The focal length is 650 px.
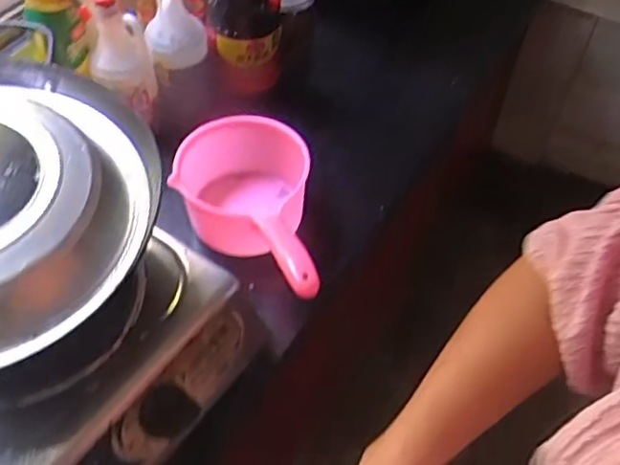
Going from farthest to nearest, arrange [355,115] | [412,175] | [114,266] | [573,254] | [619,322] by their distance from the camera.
[412,175], [355,115], [114,266], [573,254], [619,322]

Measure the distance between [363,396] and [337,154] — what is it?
621mm

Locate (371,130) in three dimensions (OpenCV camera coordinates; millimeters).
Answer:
(103, -170, 1079)

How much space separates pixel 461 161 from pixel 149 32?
64.1 cm

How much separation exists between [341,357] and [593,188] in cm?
65.9

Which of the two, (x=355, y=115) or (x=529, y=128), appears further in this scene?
(x=529, y=128)

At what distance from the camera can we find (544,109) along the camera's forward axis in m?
1.377

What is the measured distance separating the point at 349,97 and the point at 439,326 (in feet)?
2.135

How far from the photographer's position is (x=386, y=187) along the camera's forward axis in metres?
1.196

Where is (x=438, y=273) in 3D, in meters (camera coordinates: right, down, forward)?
(0.280, 0.088, 1.405)

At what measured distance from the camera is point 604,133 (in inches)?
54.24

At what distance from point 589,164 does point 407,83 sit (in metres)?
0.564

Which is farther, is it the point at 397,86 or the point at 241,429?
the point at 241,429

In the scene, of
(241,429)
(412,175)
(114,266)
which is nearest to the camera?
(114,266)

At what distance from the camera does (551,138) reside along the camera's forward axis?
140.4 centimetres

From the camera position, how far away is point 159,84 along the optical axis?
0.909 meters

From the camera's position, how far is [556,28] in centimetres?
128.7

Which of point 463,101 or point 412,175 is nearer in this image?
point 463,101

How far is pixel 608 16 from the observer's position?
1.265 metres

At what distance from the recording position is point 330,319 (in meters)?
1.355

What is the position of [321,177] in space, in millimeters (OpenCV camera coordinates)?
(19, -95, 1121)

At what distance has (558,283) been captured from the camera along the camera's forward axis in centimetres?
41.6

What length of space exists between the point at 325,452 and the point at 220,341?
0.830 metres
